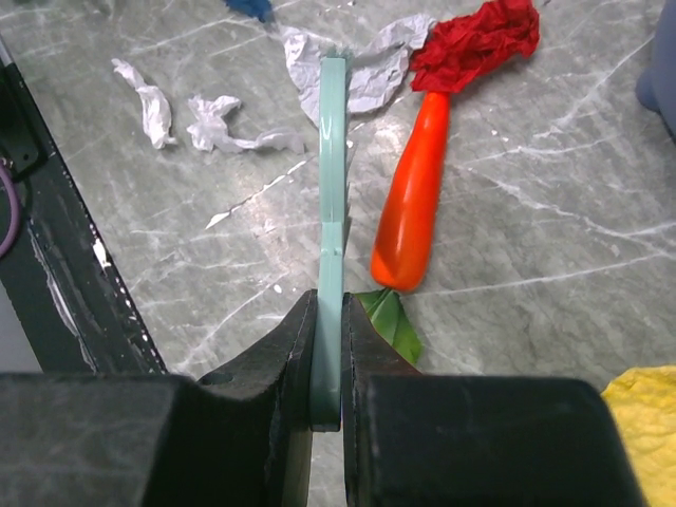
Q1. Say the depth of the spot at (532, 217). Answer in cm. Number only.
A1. 33.2

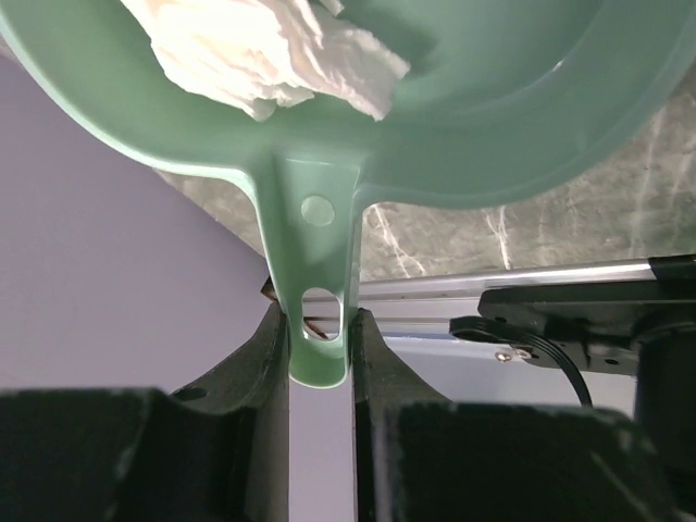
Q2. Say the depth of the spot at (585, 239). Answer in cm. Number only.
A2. 16.4

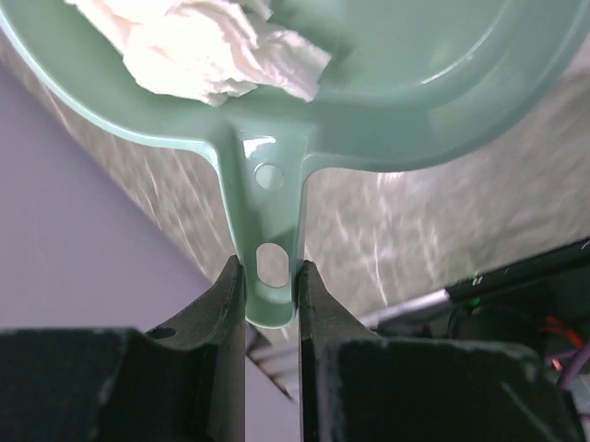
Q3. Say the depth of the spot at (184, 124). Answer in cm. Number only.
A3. 10.6

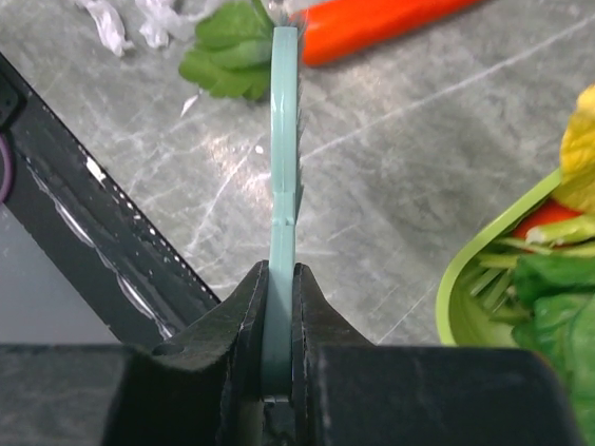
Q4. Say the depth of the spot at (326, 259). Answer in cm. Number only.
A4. 38.0

